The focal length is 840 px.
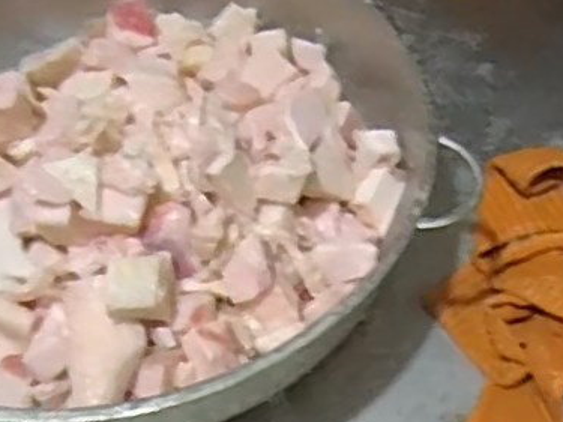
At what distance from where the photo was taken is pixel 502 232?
57.9 cm

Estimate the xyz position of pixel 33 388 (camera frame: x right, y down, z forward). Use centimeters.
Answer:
(-14.0, 10.1, 49.5)

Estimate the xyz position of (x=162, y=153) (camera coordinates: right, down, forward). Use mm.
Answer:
(-72, -35, 532)

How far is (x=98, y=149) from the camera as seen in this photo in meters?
0.514

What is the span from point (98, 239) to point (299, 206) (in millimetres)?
126

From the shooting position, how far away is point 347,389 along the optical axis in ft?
1.786

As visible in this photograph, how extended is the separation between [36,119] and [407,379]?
307 mm

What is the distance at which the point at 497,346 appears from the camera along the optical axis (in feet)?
1.776

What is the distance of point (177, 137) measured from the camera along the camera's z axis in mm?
536

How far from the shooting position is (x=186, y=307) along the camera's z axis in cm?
50.5

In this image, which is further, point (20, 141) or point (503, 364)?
point (20, 141)

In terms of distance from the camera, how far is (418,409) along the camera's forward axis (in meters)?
0.525

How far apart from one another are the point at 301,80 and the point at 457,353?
0.226 metres

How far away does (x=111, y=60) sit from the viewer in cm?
63.5

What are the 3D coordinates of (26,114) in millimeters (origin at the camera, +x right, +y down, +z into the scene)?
(-170, -65, 587)

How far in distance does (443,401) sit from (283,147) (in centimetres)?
19.0

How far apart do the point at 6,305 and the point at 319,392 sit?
19.7cm

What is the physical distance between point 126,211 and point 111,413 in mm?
130

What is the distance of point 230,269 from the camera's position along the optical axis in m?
0.513
